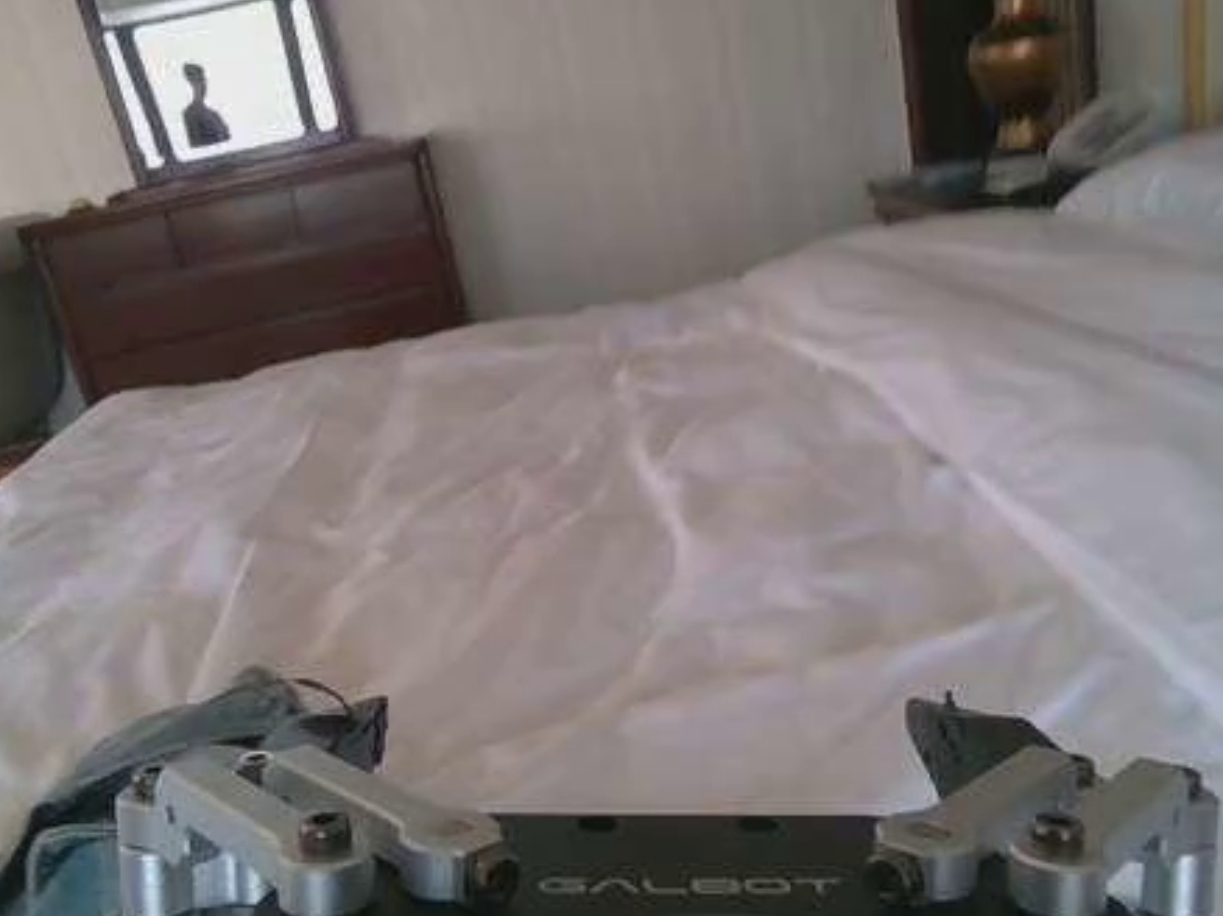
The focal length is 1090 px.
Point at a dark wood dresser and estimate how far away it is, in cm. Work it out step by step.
Location: (235, 272)
Edge pixels: (58, 313), (445, 225)
Size in the image = sqrt((445 - 58)^2 + (313 - 225)^2) = 397 px
Real size ≈ 112.8 cm
Distance = focal length * real size / size in the image = 1090 * 112.8 / 397 = 309.7 cm
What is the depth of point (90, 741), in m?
0.746
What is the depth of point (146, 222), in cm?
304.3
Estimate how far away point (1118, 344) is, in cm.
90.8
